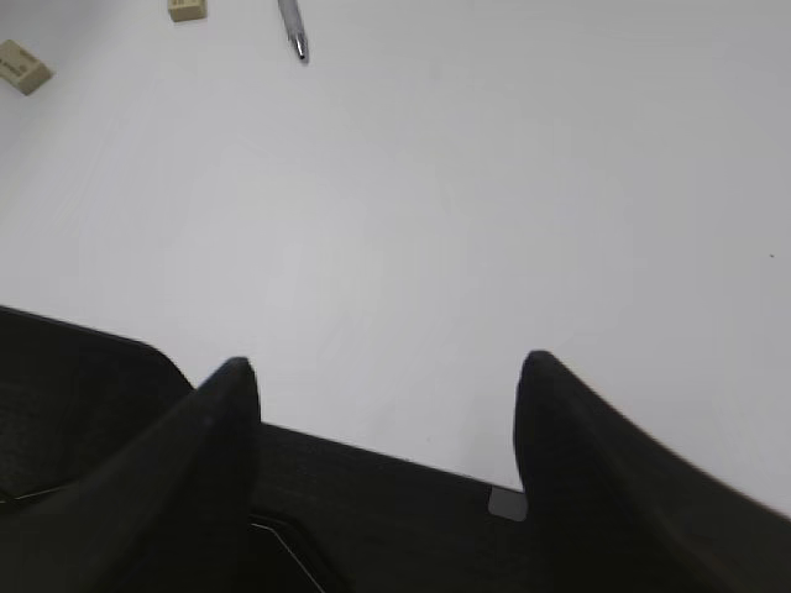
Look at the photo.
Question: How far is it, along the gripper's heading, from the fingertips to the pen? Tell me briefly.
Answer: Looks like 32.7 cm.

Question: How far is it, along the gripper's heading, from the fingertips to the yellow eraser at x=22, y=68? Tell me briefly.
Answer: Looks like 29.4 cm.

Question: Does aligning the hand with the yellow eraser at x=22, y=68 involve moving right? (yes/no)
Answer: No

Question: For alignment with the pen, would you move the gripper left or right? Tell me briefly.
Answer: Left for the pen.

Question: Up or down, and how much, to bring the fingers in line with the pen in the wrist camera picture? Tell me briefly.
Answer: I'd say 6.0 cm up.

